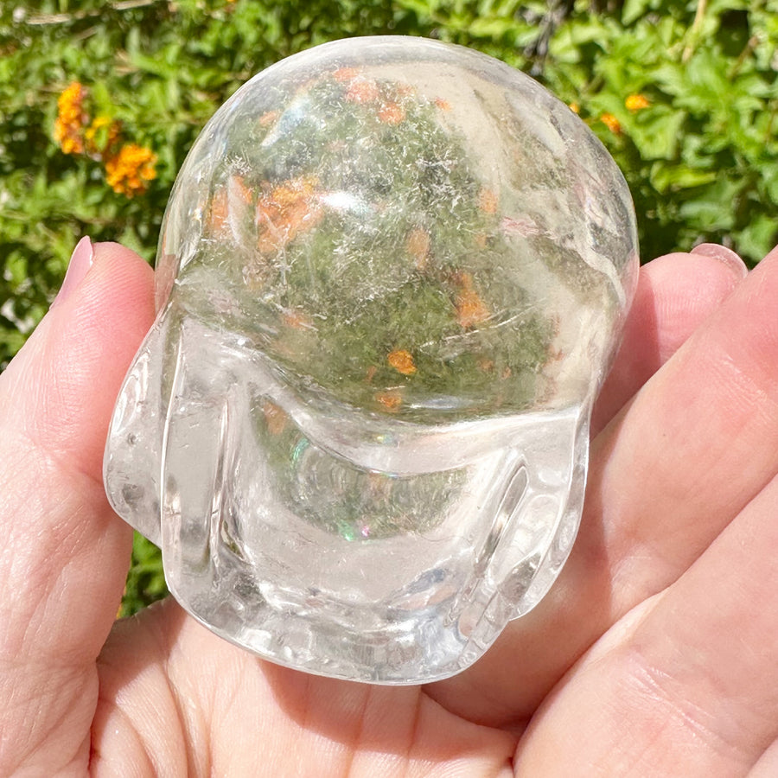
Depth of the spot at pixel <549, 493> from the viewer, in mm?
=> 174 mm
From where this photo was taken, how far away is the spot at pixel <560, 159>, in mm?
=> 167 mm
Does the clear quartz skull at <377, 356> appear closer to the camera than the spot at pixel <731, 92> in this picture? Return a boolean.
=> true
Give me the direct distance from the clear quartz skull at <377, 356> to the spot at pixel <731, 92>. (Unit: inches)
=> 3.0 in
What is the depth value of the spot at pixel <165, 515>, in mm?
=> 171 mm
